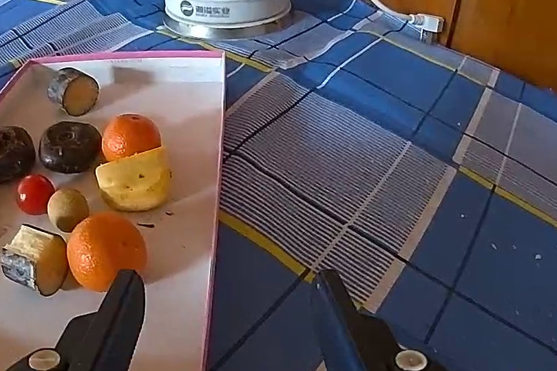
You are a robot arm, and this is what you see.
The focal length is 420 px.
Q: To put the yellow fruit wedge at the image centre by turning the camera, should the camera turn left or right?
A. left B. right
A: A
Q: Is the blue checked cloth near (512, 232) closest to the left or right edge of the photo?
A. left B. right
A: B
